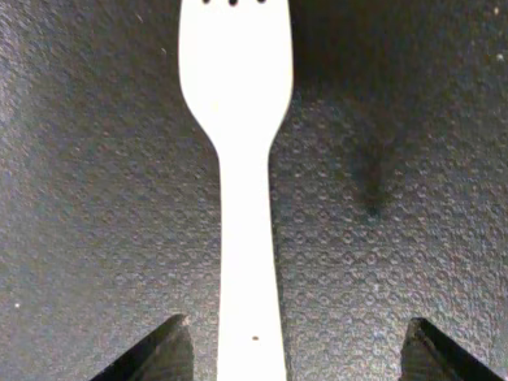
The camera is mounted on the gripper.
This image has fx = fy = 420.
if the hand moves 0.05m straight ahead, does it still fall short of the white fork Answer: No.
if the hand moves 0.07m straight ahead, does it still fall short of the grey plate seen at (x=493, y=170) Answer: No.
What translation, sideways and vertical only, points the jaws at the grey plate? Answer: Right 0.052m, up 0.027m.
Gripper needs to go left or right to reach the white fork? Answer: Left.
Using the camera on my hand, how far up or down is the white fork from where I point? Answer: Up 0.060m.
